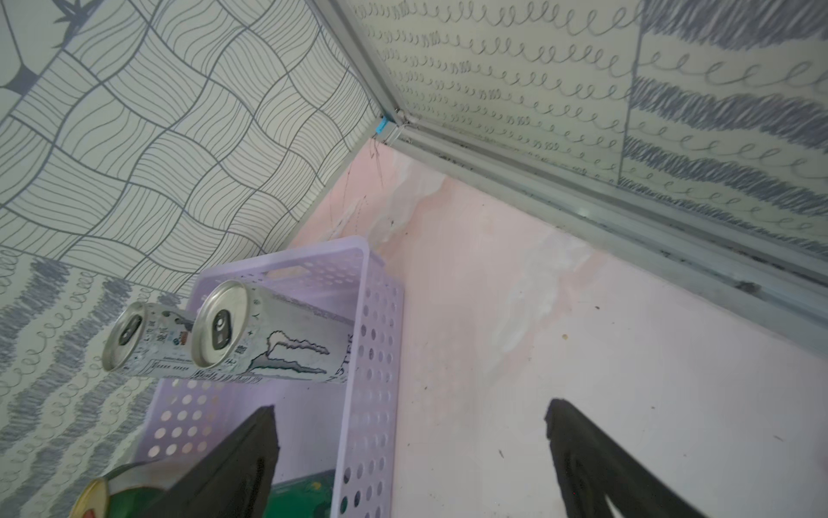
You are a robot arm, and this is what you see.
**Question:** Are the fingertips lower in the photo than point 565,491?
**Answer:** No.

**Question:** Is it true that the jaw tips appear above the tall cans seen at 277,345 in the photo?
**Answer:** No.

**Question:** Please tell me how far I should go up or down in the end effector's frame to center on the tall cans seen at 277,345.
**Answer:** Down 5.1 centimeters.

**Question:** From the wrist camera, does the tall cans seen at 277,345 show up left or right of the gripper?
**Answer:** Left.

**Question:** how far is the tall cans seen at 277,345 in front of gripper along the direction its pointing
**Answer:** 8.5 centimeters.

